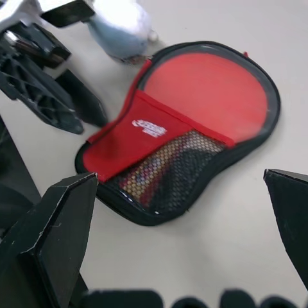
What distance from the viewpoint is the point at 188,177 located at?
241mm

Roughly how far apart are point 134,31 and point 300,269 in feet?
0.970

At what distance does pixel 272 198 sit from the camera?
96mm

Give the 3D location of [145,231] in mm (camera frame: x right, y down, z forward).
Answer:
(-8, 71, 233)

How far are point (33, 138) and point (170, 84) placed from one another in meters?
0.168

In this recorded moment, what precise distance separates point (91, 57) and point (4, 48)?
0.148m

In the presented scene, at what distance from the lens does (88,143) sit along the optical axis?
0.254 metres

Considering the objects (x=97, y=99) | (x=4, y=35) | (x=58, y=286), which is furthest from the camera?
(x=97, y=99)

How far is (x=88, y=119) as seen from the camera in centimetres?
27.1

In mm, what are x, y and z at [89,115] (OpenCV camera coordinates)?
(-69, -41, 269)

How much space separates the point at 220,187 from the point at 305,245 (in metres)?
0.193

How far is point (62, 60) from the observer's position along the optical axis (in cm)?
23.3

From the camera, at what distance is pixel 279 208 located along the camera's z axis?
0.298 ft

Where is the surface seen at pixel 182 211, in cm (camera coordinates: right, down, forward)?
(2.6, 5.2, 22.8)

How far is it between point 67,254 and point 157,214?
162mm

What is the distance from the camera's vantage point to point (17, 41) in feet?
0.624

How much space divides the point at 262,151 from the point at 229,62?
0.422 ft

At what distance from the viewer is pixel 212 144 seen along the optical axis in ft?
0.861

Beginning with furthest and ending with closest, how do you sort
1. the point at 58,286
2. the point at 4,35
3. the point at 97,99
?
the point at 97,99 > the point at 4,35 > the point at 58,286

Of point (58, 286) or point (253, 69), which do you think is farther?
point (253, 69)

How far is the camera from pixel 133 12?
0.301 metres

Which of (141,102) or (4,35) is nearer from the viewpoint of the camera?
(4,35)

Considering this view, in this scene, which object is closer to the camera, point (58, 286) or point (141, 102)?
point (58, 286)
